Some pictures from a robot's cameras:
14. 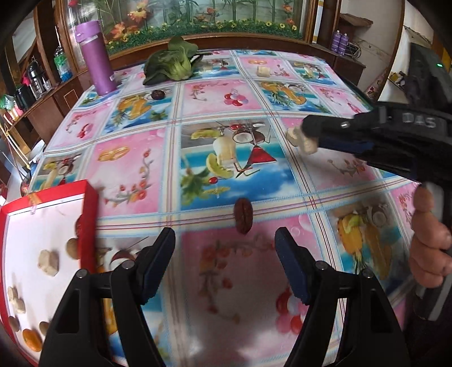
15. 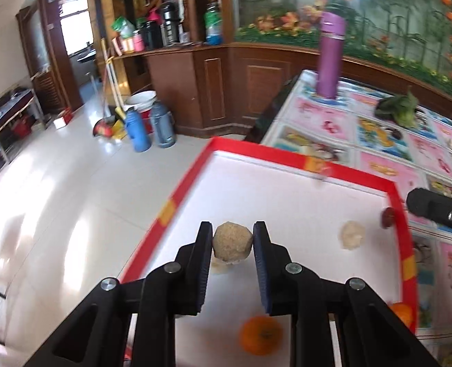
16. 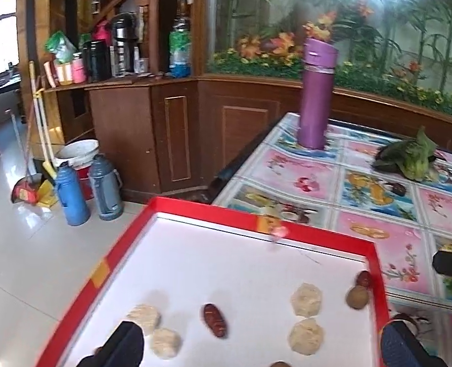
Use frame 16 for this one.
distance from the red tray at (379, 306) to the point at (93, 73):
170.1 centimeters
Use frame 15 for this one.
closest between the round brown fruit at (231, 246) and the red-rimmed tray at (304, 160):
the round brown fruit
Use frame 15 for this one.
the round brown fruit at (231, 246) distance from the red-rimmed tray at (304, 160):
18.2 centimeters
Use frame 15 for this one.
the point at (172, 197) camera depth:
20.6 centimeters
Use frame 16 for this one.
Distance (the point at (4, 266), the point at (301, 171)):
165.4 centimeters
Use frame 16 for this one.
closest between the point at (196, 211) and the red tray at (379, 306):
the red tray at (379, 306)
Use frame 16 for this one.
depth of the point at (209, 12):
137.5 centimeters
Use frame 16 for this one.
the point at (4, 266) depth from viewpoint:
132.3 centimeters
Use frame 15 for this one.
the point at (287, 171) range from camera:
26.7 centimeters
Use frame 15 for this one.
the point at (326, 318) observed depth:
5.1 centimeters
